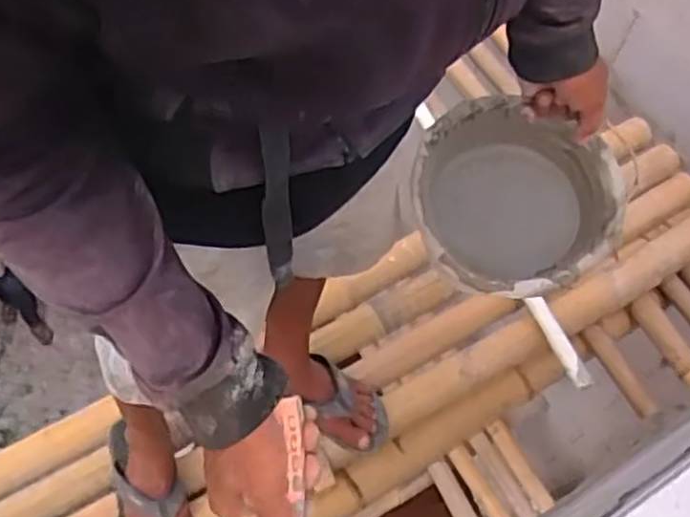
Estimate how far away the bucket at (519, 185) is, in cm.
87.6
